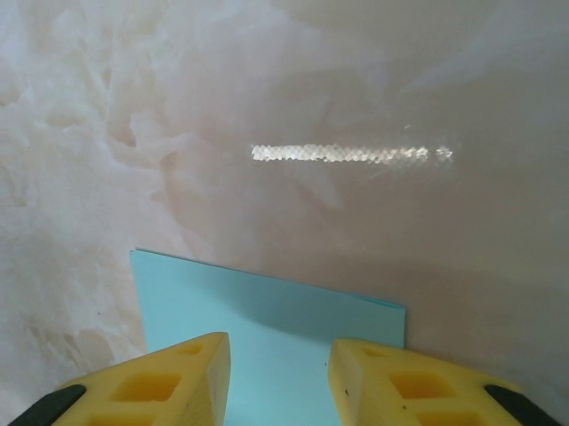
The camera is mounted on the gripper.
If I drew a straight line from the spot at pixel <498, 179> to the spot at pixel <332, 232>, how long would it be?
a: 3.6 cm
b: 6.9 cm
c: 13.3 cm
d: 1.9 cm
Answer:
a
I'm trying to figure out how much farther back the spot at pixel <30, 397> is than the spot at pixel <332, 232>. Any idea?
a: 27.2 cm
b: 6.1 cm
c: 12.9 cm
Answer:
c
Give the depth of the spot at pixel <295, 248> relative to the camera.
a: 9.0 cm
b: 39.9 cm
c: 83.7 cm
d: 19.0 cm
Answer:
a
What's the z-distance of the spot at pixel <379, 335> from the camera?
a: 8.4 cm
b: 5.2 cm
Answer:
a
